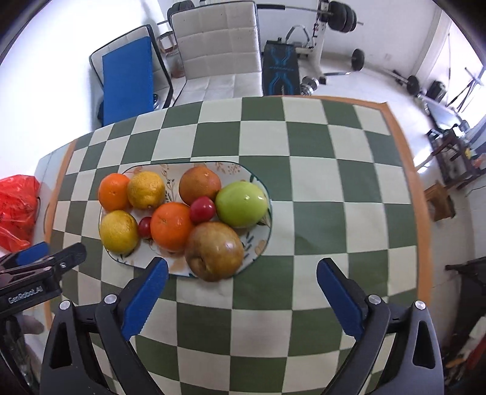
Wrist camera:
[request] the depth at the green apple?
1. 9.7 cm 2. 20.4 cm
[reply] 2.
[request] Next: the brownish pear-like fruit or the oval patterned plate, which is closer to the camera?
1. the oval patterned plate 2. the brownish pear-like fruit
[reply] 2.
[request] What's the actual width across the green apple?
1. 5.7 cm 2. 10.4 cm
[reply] 1.
